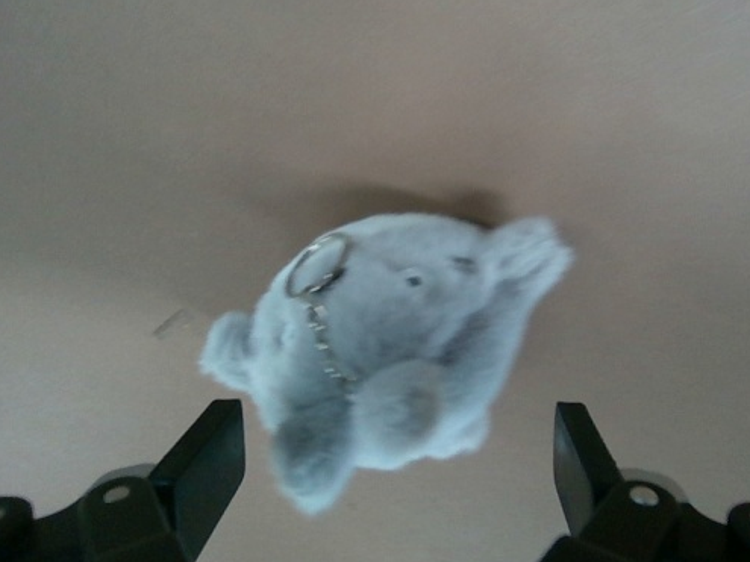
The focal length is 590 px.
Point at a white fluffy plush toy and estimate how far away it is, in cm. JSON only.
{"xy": [375, 352], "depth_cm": 16.8}
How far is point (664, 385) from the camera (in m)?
0.235
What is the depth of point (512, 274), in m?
0.199
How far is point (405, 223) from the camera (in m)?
0.181
